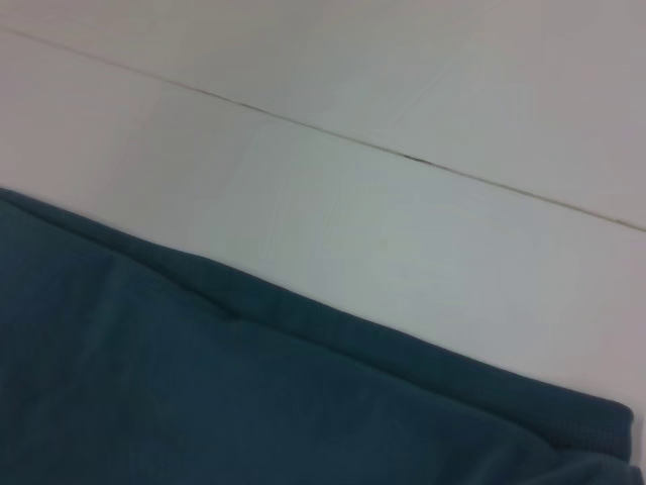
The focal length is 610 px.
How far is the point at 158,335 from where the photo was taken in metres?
0.28

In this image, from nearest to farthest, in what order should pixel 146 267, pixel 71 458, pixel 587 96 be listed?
pixel 71 458, pixel 146 267, pixel 587 96

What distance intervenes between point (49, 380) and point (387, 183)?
0.19 metres

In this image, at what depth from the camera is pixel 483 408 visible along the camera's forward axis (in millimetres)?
260

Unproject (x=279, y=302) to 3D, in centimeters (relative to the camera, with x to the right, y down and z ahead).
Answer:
(-2.4, 2.8, 29.4)

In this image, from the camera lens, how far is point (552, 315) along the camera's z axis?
0.942 ft

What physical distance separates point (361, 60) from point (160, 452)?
0.877ft

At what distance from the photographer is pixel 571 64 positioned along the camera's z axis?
0.39m

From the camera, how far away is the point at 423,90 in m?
0.38

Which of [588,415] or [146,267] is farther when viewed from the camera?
[146,267]

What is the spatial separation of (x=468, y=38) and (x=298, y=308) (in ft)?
0.75

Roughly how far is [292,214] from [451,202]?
8.6cm

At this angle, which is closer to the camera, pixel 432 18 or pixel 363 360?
pixel 363 360

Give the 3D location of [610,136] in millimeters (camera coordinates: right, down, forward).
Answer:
(160, -61, 352)

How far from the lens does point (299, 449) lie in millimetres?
253

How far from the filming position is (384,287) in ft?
0.98

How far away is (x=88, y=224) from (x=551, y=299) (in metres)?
0.24

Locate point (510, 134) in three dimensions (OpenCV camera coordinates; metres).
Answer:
(0.104, -0.063, 0.356)

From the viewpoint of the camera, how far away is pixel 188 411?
0.866 feet

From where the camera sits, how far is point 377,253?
1.019 ft

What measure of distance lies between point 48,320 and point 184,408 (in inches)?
3.30

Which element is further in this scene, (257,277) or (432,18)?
(432,18)

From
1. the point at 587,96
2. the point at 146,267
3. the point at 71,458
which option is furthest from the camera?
the point at 587,96
